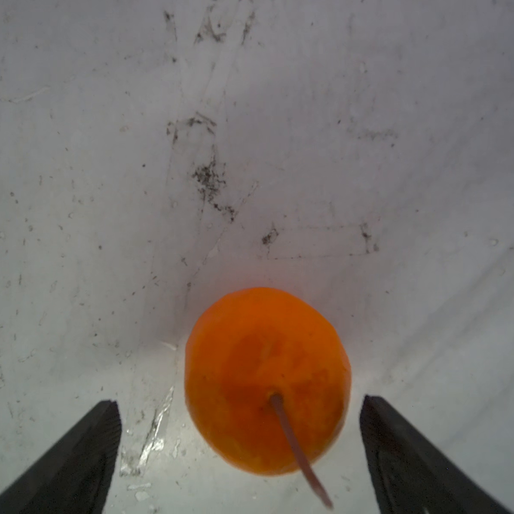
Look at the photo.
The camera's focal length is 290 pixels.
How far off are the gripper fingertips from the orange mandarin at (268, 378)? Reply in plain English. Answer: The distance separating the orange mandarin at (268, 378) from the fingertips is 16mm.
